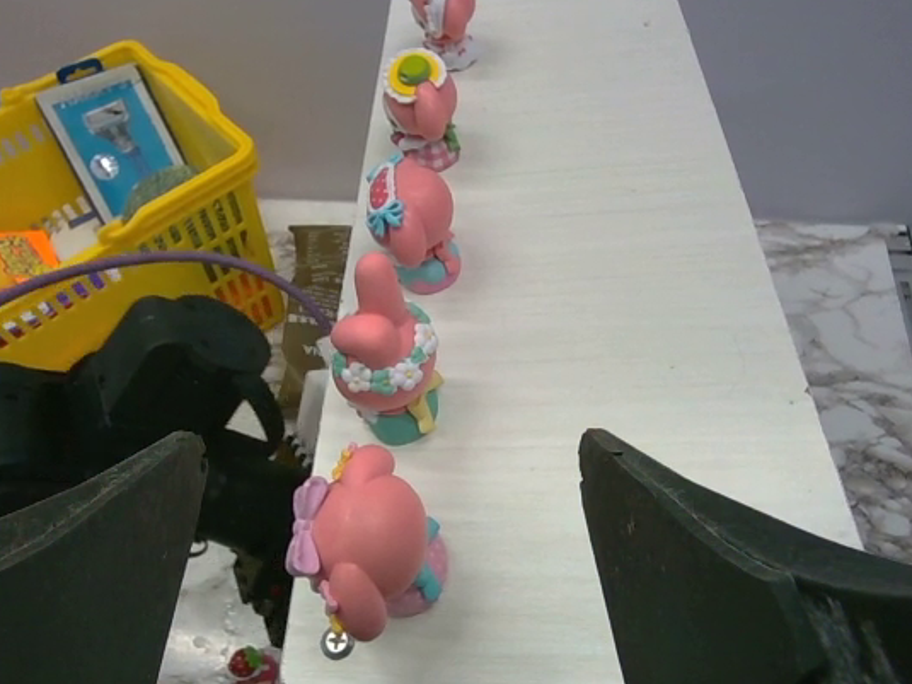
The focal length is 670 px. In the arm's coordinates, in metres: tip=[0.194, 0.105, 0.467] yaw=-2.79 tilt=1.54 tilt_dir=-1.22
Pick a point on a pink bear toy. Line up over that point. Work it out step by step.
Pink bear toy: at (367, 544)
Where the gripper would land: (449, 607)
Gap right in the image: about -0.017 m
Gap up in the image: about 0.002 m
Image right, in the arm's axes = (cos(yaw), sin(yaw)) = (cos(-2.79), sin(-2.79)) = (-0.939, -0.344)
Image up, in the arm's axes = (-sin(yaw), cos(yaw)) = (0.344, -0.939)
Move = gap right * image right + gap up * image up = -0.017 * (-0.939, -0.344) + 0.002 * (0.344, -0.939) = (0.017, 0.004) m
Target = tip + move = (0.194, 0.105) + (0.017, 0.004) = (0.211, 0.109) m
Length of the move = sqrt(0.017^2 + 0.004^2) = 0.017 m
Lined up to begin with (within 0.02 m)? 0.017 < 0.02, so yes
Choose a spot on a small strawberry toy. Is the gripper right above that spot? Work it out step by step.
Small strawberry toy: at (253, 671)
Where the gripper would land: (449, 607)
Gap right in the image: about -0.184 m
Gap up in the image: about 0.054 m (measured in the arm's xy plane; from this camera angle, the point appears below the landing spot)
Image right, in the arm's axes = (cos(yaw), sin(yaw)) = (cos(-2.79), sin(-2.79)) = (-0.939, -0.344)
Image up, in the arm's axes = (-sin(yaw), cos(yaw)) = (0.344, -0.939)
Move = gap right * image right + gap up * image up = -0.184 * (-0.939, -0.344) + 0.054 * (0.344, -0.939) = (0.191, 0.013) m
Target = tip + move = (0.194, 0.105) + (0.191, 0.013) = (0.385, 0.118) m
Length of the move = sqrt(0.191^2 + 0.013^2) = 0.191 m
Lined up (within 0.02 m)? 0.191 >= 0.02, so no
